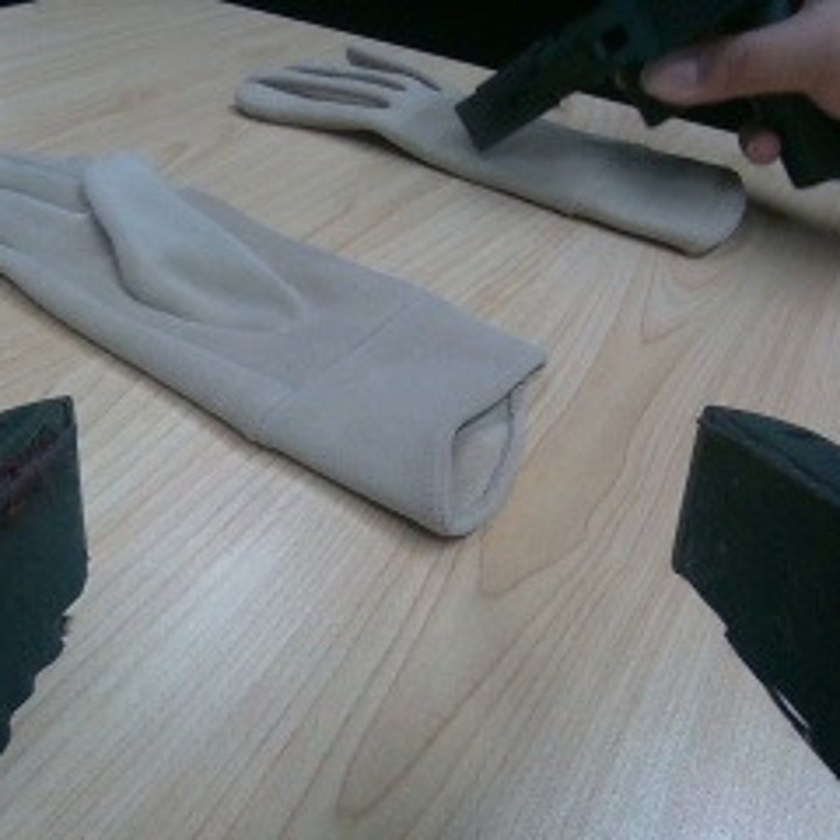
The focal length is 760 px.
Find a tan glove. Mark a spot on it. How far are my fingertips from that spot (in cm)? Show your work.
Where the fingertips would meet: at (376, 471), depth ≈ 11.4 cm
Tan glove: at (659, 197), depth ≈ 31.9 cm
Ahead = object depth - fingertip depth = 31.9 - 11.4 = 20.5 cm
Right of the fingertips ≈ 13.7 cm
Down from the fingertips ≈ -10.1 cm
Total distance = sqrt(ahead^2 + right^2 + down^2) = sqrt(20.5^2 + 13.7^2 + (-10.1)^2) = 26.6 cm
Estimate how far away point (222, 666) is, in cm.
15.3
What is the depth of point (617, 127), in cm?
40.7
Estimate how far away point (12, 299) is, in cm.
24.9
